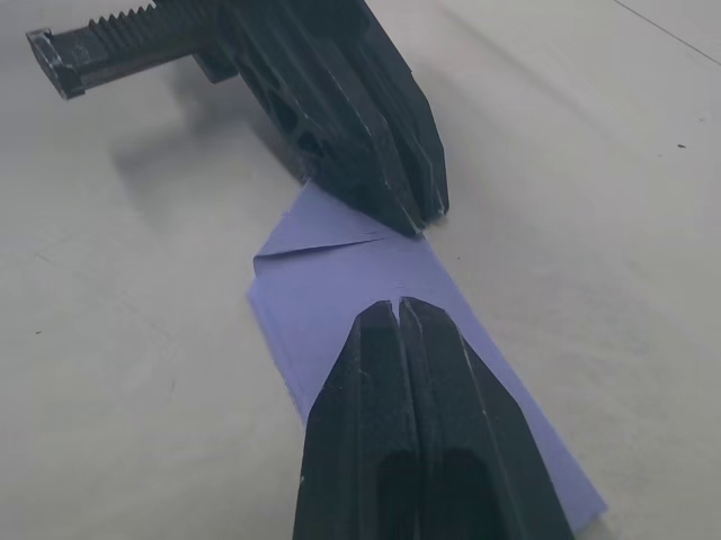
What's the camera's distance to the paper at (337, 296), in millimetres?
109mm
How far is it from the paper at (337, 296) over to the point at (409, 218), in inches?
1.2in
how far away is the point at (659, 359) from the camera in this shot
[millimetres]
110mm
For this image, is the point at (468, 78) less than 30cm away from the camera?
Yep
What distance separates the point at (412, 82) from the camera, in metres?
0.122m
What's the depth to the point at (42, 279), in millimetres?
115mm
